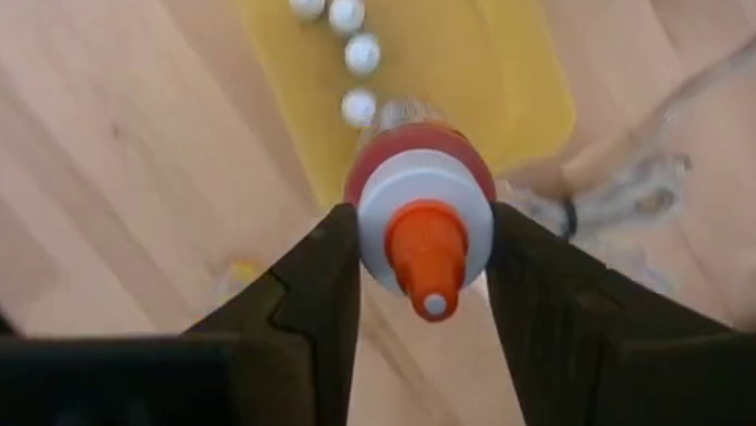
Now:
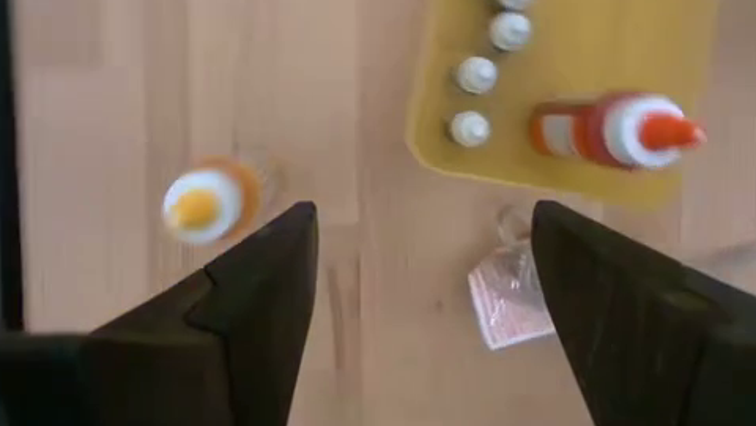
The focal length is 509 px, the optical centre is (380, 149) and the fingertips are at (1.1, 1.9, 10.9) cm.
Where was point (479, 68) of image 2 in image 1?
[355, 105]
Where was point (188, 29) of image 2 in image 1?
[109, 204]
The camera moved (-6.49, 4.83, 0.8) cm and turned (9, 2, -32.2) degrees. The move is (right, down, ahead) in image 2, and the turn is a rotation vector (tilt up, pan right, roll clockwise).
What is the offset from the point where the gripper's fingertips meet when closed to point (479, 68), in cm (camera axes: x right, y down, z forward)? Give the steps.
Same point in image 1: (355, 105)
Lens distortion: small
With the camera's turn undone = (355, 105) rotated by (-9, -2, 32.2) degrees = (344, 170)
Parallax in x = 344 - 479 = -135 px
Pixels from centre = 344 - 380 = -36 px
Depth = (focal length · move right - pixels from centre · move ahead) / parallax = (509 · (-6.49) - (-36) · 0.8) / (-135) = (-3303.41 - (-28.8)) / (-135) = -3274.61 / (-135) = 24.3 cm
Right of the camera = (x - centre x) · depth / focal length = (479 - 380) · 24.3 / 509 = 4.7 cm
Down from the camera = (y - centre y) · depth / focal length = (68 - 149) · 24.3 / 509 = -3.9 cm
From the fingertips = (right, down, depth) - fingertips = (4.7, -3.9, 24.3) - (1.1, 1.9, 10.9) = (3.6, -5.8, 13.4) cm
Between the fingers? no
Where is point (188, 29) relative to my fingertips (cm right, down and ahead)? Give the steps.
Same point in image 1: (109, 204)
Lens distortion: small
With the camera's turn undone = (109, 204) rotated by (-9, -2, 32.2) degrees = (76, 120)
Parallax in x = 76 - 188 = -112 px
Pixels from centre = 76 - 380 = -304 px
Depth = (focal length · move right - pixels from centre · move ahead) / parallax = (509 · (-6.49) - (-304) · 0.8) / (-112) = (-3303.41 - (-243.2)) / (-112) = -3060.21 / (-112) = 27.3 cm
Right of the camera = (x - centre x) · depth / focal length = (188 - 380) · 27.3 / 509 = -10.3 cm
Down from the camera = (y - centre y) · depth / focal length = (29 - 149) · 27.3 / 509 = -6.4 cm
From the fingertips = (right, down, depth) - fingertips = (-10.3, -6.4, 27.3) - (1.1, 1.9, 10.9) = (-11.4, -8.3, 16.4) cm
Between the fingers? no
